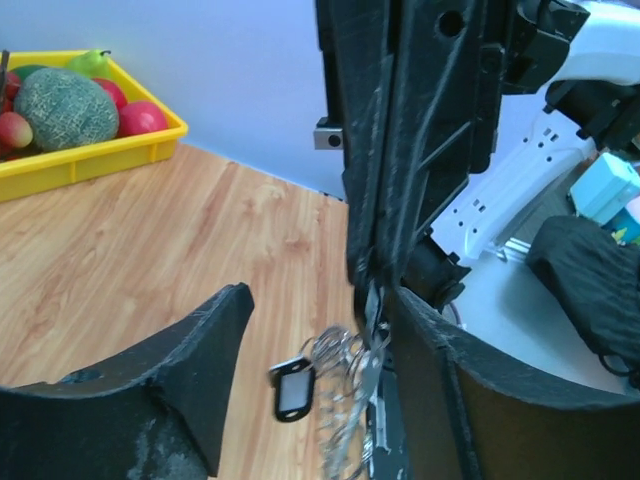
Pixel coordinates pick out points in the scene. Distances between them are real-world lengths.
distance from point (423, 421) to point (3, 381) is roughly forty-three centimetres
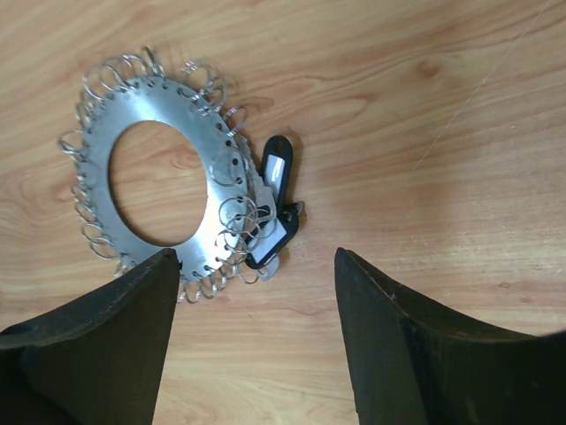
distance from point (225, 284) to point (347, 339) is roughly fourteen centimetres
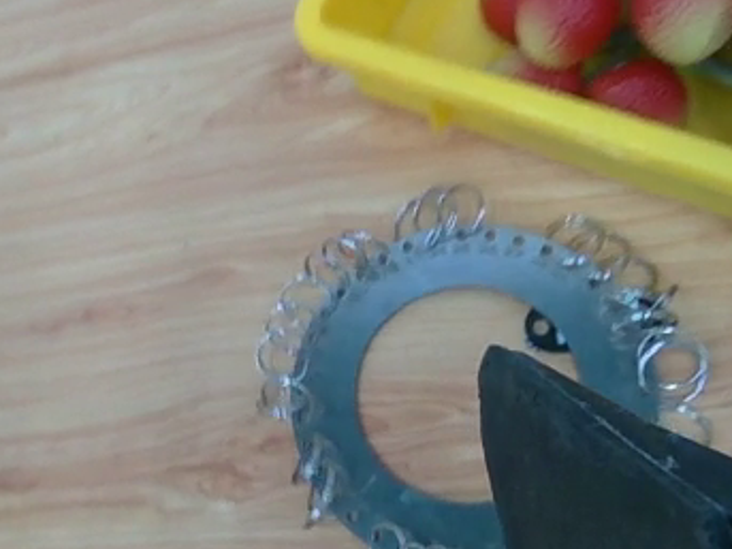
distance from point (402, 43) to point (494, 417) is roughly thirty-one centimetres
